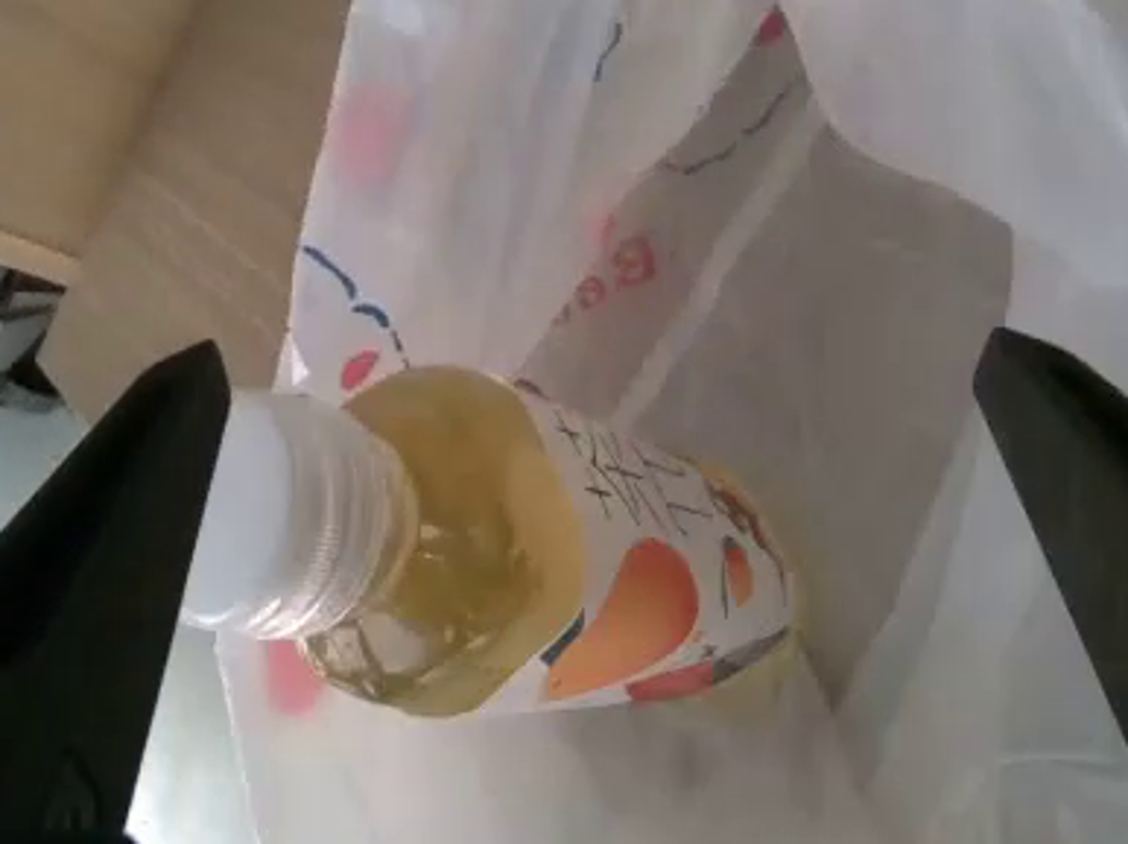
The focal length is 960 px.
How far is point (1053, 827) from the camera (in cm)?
17.7
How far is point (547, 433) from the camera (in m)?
0.174
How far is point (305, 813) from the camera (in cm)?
23.6
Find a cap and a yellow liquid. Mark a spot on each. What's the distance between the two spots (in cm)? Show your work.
Cap: pixel (308, 512), depth: about 13.5 cm
Yellow liquid: pixel (477, 597), depth: about 16.1 cm
Difference in the image plane: about 2.8 cm
Depth difference = 16.1 - 13.5 = 2.6 cm
Total distance = sqrt(difference in the image plane^2 + depth difference^2) = sqrt(2.8^2 + 2.6^2) = 3.8 cm
